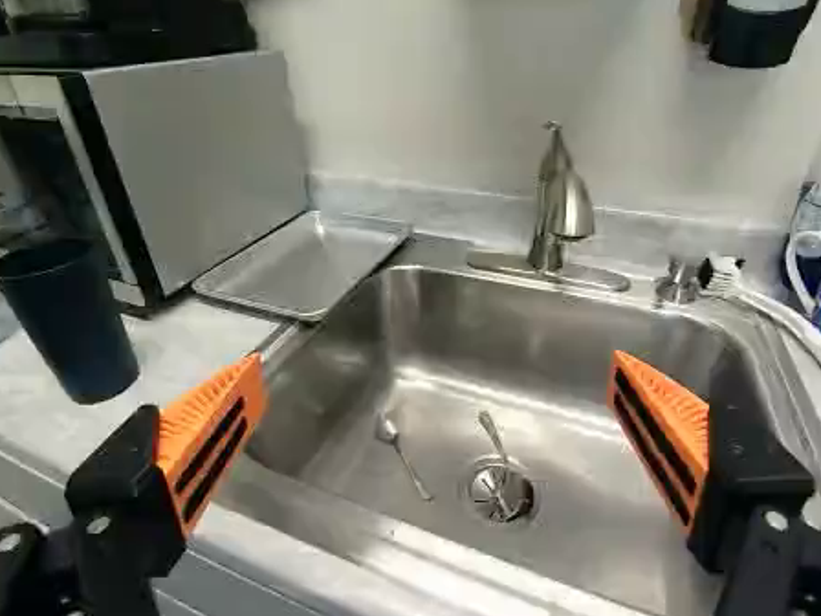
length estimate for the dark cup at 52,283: 17.9 centimetres
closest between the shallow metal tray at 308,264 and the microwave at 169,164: the microwave
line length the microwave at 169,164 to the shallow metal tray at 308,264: 25.1 centimetres
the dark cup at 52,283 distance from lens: 40.4 centimetres
